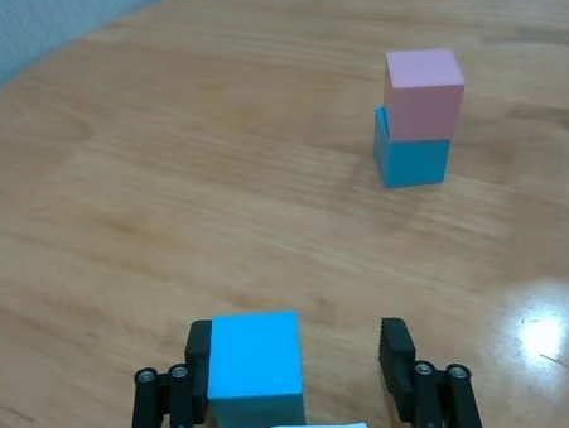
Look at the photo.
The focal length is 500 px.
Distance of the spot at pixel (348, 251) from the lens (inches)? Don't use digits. Nine inches
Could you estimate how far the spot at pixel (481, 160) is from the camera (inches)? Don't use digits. Ten inches
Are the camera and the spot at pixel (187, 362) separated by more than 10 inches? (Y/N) N
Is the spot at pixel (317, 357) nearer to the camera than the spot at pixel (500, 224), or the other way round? The spot at pixel (317, 357)
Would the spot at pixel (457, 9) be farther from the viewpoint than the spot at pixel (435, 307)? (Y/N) Y
